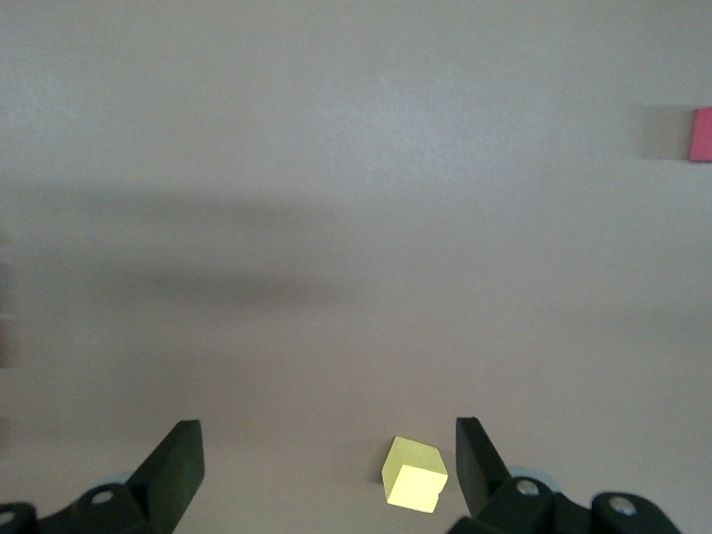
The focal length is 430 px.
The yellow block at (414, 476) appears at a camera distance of 530 mm.
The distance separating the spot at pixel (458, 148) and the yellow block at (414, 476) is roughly 401 mm.
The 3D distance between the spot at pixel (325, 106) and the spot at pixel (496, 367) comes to 389 mm.
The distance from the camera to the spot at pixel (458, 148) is 496 mm.
